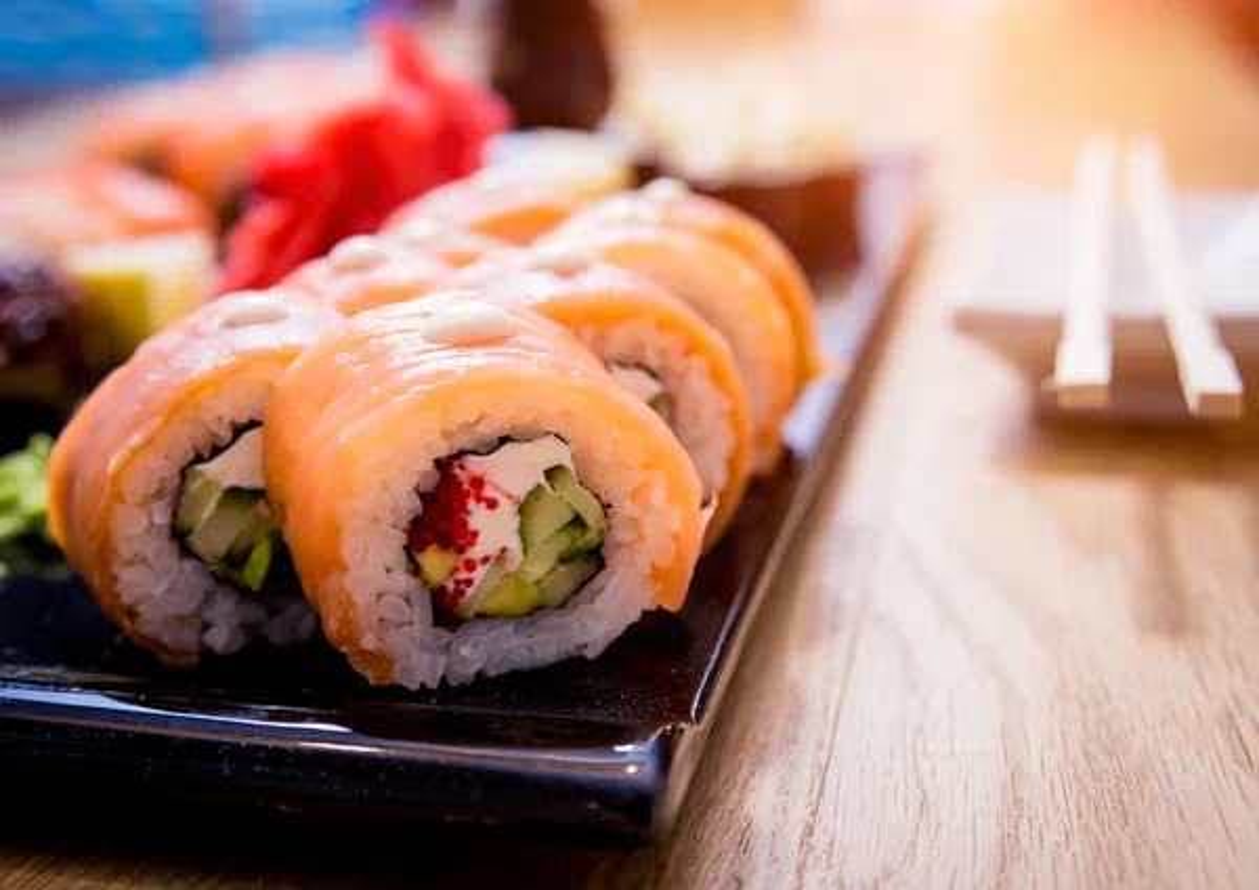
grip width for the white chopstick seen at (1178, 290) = 0.8 centimetres
